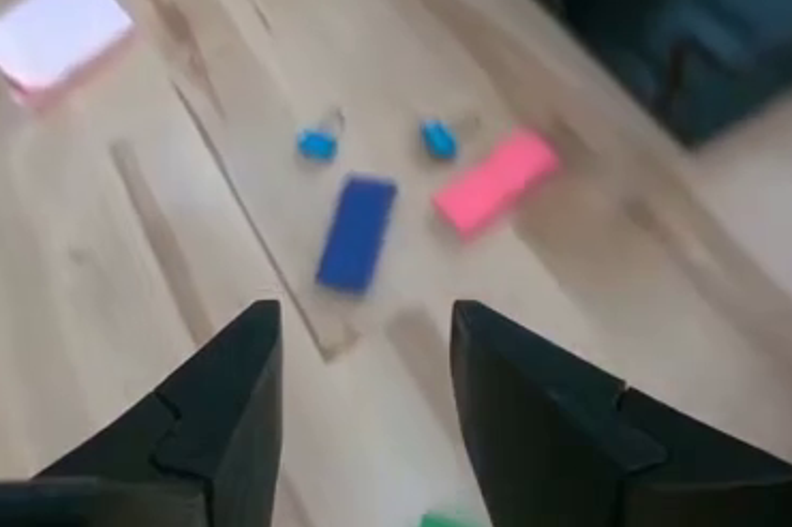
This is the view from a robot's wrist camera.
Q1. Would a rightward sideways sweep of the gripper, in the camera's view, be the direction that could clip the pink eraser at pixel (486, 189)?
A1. yes

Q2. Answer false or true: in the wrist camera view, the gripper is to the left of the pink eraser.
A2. true

